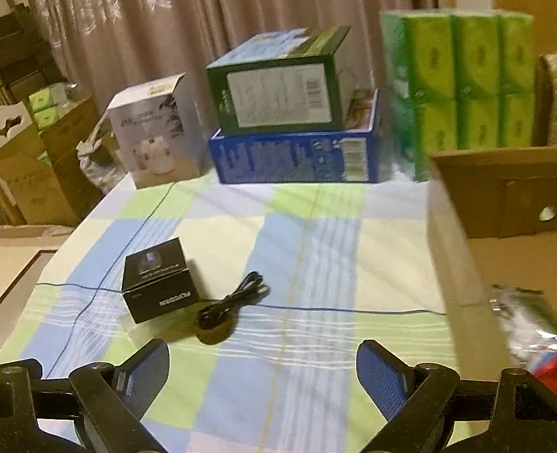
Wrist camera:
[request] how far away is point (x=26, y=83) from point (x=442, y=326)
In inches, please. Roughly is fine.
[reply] 82 in
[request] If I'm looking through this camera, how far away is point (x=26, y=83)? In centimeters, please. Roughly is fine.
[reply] 162 cm
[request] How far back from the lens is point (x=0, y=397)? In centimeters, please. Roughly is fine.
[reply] 7 cm
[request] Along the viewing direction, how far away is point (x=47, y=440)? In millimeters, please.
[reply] 52 mm
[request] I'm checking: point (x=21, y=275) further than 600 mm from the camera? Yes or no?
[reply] yes
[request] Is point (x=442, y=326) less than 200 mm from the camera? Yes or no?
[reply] no
